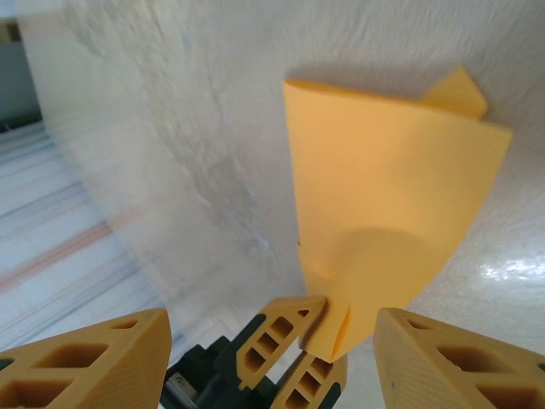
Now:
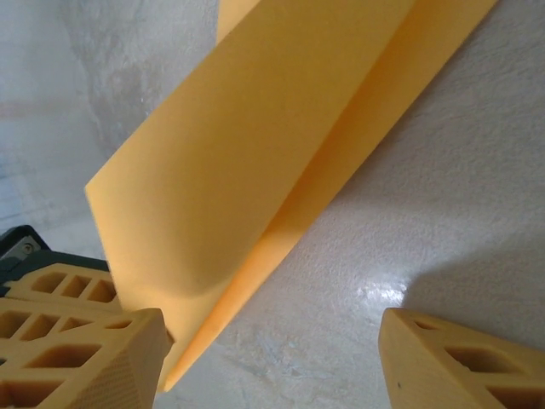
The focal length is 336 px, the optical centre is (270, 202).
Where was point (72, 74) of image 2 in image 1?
[180, 176]
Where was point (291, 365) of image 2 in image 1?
hidden
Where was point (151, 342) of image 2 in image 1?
on the gripper
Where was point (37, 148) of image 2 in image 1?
[161, 239]
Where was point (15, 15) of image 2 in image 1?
[127, 151]
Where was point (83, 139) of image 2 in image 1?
[198, 219]
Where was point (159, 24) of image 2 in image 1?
[238, 126]
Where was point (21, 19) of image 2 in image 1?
[132, 152]
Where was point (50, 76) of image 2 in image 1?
[162, 183]
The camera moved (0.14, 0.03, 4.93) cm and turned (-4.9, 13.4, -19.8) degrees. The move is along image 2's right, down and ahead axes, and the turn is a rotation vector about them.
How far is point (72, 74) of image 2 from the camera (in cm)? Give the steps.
In image 1: (180, 176)
Lens distortion: small
With the camera's turn undone = (180, 176) rotated by (4.9, -13.4, 19.8) degrees = (110, 97)
Shift in x = 110 − 72 = 38 px
Pixels from centre = 110 − 270 = -160 px
Depth = (focal length × move right − pixels from centre × move ahead) ÷ shift = (336 × 0.14 − (-160) × 4.93) ÷ 38 = (47.04 − (-788.8)) ÷ 38 = 835.84 ÷ 38 = 22.0 cm
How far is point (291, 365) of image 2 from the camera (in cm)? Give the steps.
In image 1: hidden, so can't triangulate
Estimated depth ≈ 13.9 cm
